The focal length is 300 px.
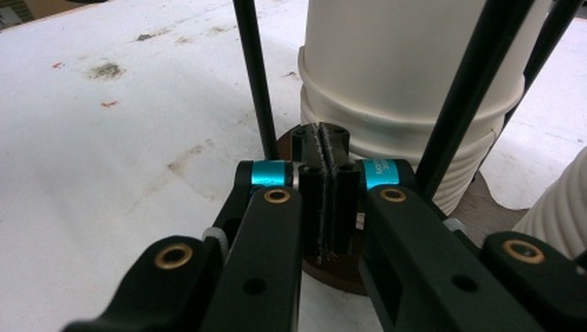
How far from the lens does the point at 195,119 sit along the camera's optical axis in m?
0.201

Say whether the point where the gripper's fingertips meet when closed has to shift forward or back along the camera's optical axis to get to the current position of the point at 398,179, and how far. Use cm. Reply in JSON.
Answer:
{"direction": "back", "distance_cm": 3.7}

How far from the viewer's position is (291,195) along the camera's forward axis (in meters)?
0.068

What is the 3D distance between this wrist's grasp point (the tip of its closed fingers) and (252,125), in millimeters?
95

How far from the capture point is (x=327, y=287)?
120mm

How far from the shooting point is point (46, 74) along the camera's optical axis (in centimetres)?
25.6

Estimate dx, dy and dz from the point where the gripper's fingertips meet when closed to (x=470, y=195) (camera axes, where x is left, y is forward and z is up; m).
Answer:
(-0.079, 0.036, -0.008)

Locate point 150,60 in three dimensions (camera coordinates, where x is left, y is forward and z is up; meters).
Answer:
(0.127, 0.266, 0.094)

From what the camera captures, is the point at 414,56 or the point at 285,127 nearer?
the point at 414,56

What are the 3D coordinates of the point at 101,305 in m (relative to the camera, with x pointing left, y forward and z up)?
(0.077, 0.120, -0.056)

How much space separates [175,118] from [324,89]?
0.457 feet

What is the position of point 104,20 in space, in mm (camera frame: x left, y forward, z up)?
(215, 340, 166)

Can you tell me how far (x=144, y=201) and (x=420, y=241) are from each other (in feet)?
0.464

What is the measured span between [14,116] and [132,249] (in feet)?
0.542

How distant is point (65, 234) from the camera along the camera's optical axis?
5.65 inches

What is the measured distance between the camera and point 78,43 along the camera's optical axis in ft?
0.975

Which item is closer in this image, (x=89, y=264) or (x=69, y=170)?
(x=89, y=264)

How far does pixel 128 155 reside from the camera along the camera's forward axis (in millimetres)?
180

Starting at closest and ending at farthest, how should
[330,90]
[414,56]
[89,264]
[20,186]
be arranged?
[414,56]
[330,90]
[89,264]
[20,186]

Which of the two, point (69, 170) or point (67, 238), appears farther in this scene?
point (69, 170)

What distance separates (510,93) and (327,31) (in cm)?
5.5

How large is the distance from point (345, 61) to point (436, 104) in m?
0.028

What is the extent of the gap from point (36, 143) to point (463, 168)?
24.1 cm

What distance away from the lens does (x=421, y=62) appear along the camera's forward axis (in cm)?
7.5

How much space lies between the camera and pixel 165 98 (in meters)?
0.221

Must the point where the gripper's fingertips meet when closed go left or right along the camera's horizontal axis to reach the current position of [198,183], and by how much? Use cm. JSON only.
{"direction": "left", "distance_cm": 6.0}

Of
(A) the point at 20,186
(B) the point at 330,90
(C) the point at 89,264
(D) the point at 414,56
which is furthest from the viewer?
(A) the point at 20,186
